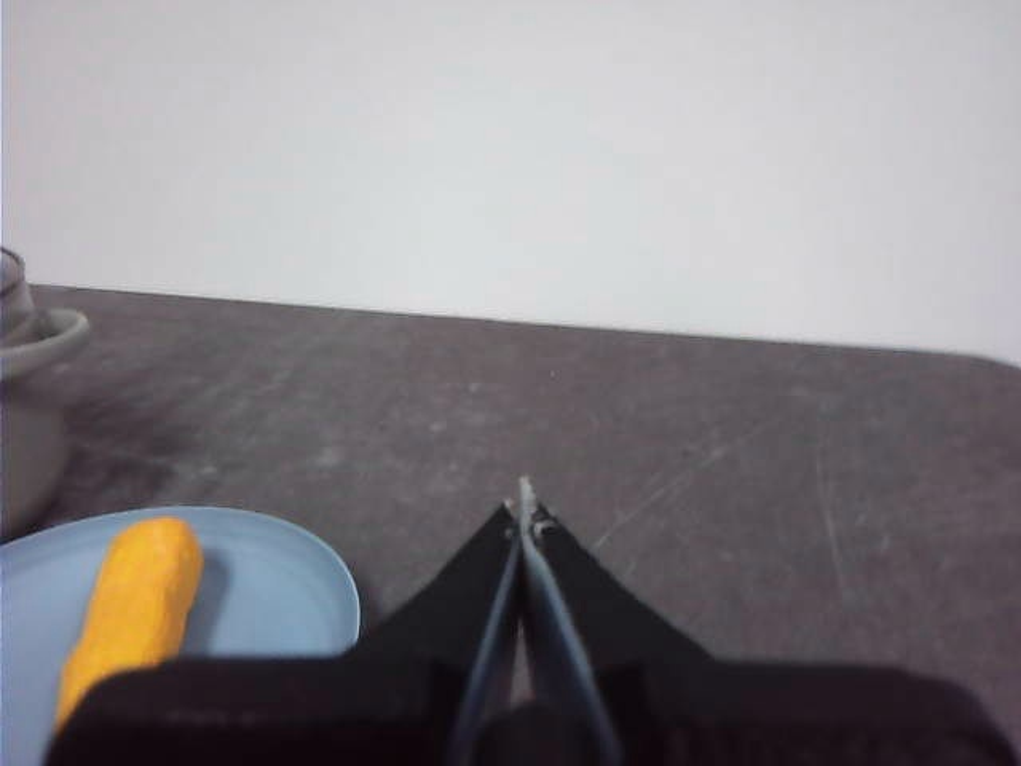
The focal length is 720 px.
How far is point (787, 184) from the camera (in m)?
0.695
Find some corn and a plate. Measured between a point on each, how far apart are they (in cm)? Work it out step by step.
Corn: pixel (136, 615), depth ≈ 29.1 cm
Plate: pixel (272, 591), depth ≈ 35.7 cm
Offset across the image ≈ 3.3 cm
Depth offset = 35.7 - 29.1 = 6.6 cm
Straight-line distance = √(offset across the image² + depth offset²) = √(3.3² + 6.6²) = 7.4 cm
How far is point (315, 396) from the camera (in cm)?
58.2
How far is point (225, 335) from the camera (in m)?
0.701
